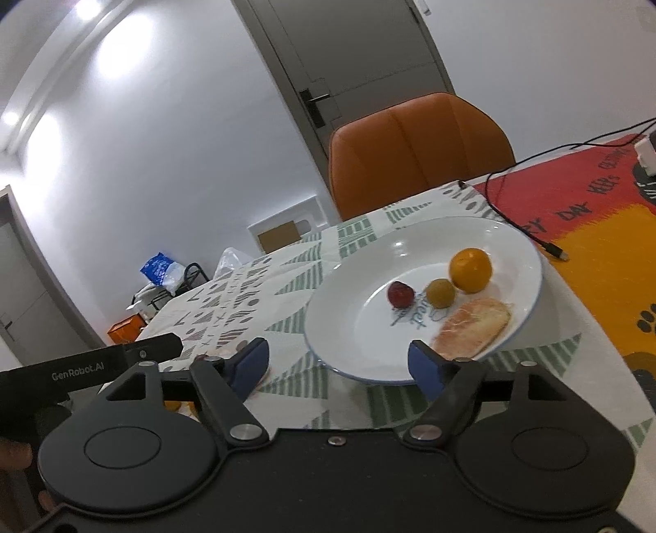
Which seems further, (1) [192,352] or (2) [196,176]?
(2) [196,176]

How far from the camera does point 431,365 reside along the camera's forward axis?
102 millimetres

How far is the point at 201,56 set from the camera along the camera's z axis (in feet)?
4.263

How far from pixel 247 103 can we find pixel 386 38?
0.845 m

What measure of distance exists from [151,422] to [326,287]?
0.816 ft

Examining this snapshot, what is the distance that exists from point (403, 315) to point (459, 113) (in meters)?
0.640

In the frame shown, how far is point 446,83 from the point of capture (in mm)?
1382

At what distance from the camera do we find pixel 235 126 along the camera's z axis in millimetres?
1515

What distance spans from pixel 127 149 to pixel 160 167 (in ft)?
1.002

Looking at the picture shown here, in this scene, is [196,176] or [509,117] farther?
[196,176]

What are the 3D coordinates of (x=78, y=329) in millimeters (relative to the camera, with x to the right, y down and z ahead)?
(-2281, 514, 1941)

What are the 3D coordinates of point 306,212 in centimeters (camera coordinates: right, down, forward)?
(-17.5, -33.4, 173.3)

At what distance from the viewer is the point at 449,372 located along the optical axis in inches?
3.64

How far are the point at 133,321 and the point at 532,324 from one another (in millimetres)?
2479

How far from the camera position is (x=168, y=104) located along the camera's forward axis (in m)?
1.425

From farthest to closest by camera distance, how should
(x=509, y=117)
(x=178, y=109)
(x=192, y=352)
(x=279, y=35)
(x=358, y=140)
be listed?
(x=178, y=109), (x=279, y=35), (x=509, y=117), (x=358, y=140), (x=192, y=352)

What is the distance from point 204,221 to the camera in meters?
1.779

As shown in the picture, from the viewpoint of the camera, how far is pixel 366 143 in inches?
27.69

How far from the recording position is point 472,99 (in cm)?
125.6

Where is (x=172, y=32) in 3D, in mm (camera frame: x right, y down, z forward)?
(-981, -1425, 1200)

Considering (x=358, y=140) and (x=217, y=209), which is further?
(x=217, y=209)

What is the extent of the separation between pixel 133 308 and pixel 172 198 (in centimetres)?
83.8

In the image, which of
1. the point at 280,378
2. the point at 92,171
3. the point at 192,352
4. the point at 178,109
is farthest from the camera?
the point at 92,171
